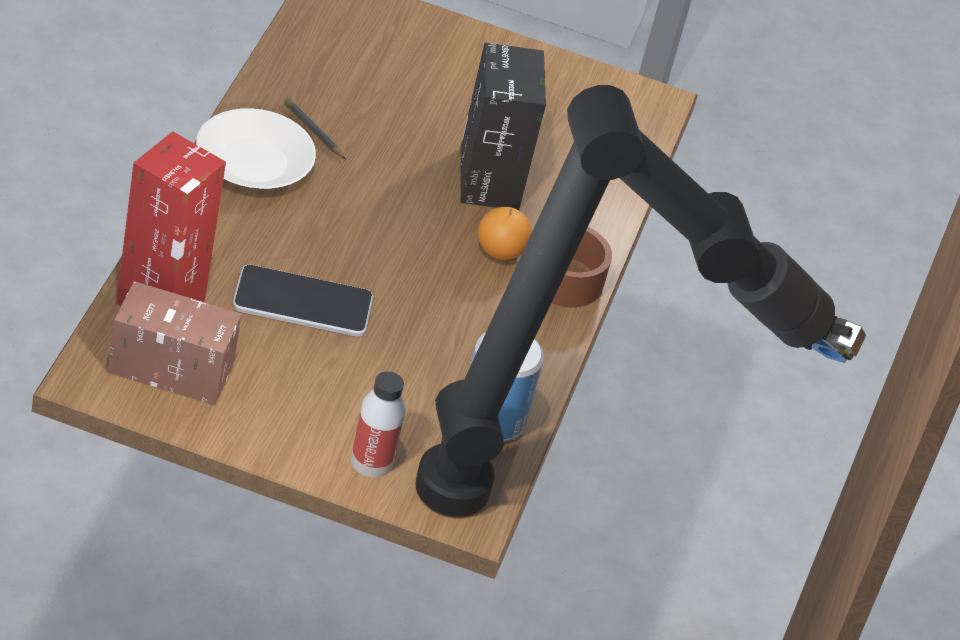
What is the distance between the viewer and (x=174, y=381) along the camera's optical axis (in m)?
2.988

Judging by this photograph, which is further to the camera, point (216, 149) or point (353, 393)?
point (216, 149)

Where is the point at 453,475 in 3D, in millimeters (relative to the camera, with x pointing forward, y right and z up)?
(2923, -28, -162)

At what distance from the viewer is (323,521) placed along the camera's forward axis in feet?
13.695

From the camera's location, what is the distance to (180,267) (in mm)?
2999

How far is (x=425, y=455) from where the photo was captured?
2953 mm

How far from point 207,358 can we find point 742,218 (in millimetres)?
601

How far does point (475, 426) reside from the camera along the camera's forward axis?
9.367 feet

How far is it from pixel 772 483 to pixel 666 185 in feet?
5.890

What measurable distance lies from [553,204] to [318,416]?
0.461 meters

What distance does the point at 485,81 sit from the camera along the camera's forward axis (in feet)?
10.517

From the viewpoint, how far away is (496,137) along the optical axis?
10.594 ft

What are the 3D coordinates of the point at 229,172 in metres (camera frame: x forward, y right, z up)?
(3.260, -0.291, 0.171)

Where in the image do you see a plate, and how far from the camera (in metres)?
(258, 147), 3.300 metres

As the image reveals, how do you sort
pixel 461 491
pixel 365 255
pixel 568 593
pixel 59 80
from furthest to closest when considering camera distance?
pixel 59 80, pixel 568 593, pixel 365 255, pixel 461 491

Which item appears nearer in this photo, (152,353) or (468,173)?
(152,353)

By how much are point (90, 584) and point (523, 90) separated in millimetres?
1193

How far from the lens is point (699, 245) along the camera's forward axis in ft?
8.926
